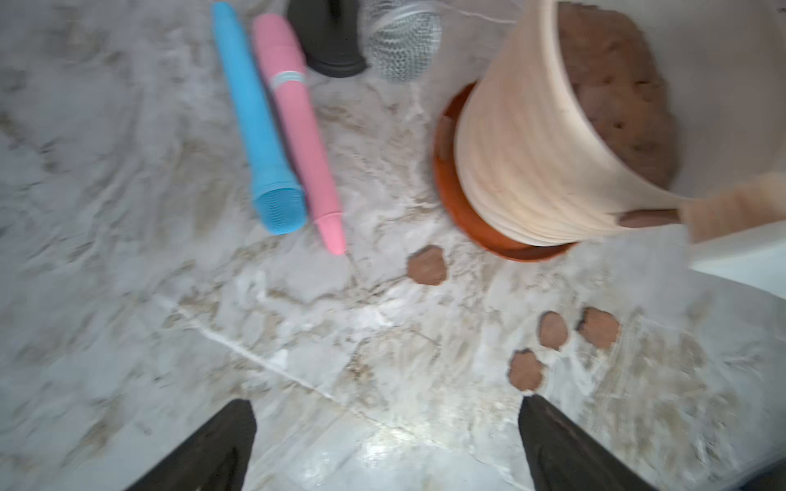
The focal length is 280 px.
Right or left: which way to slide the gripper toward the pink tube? Left.
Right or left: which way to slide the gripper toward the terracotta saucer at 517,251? Right.
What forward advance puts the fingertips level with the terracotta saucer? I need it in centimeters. About 22.1cm.
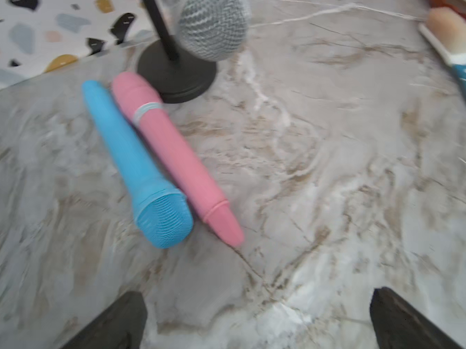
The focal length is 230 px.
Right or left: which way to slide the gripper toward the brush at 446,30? Right.
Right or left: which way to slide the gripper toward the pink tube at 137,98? Left.
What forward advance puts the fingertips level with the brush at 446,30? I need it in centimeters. About 29.3cm.
